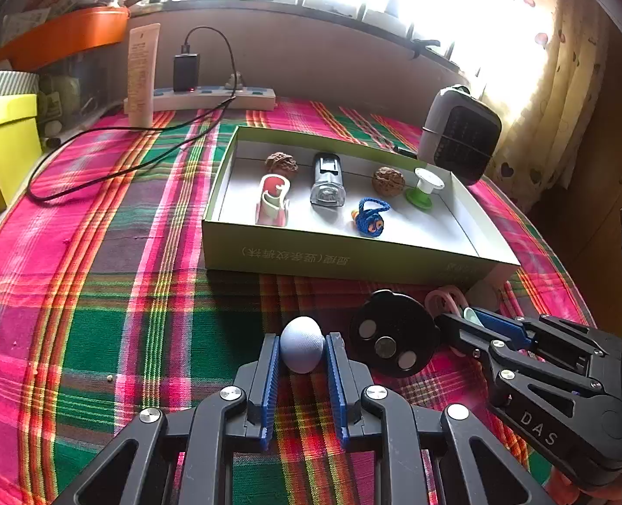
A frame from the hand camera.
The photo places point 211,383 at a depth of 4 inches.
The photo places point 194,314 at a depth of 5 inches.
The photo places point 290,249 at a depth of 6 inches.
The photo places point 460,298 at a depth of 6 inches.
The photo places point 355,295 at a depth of 6 inches.
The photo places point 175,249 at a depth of 6 inches.
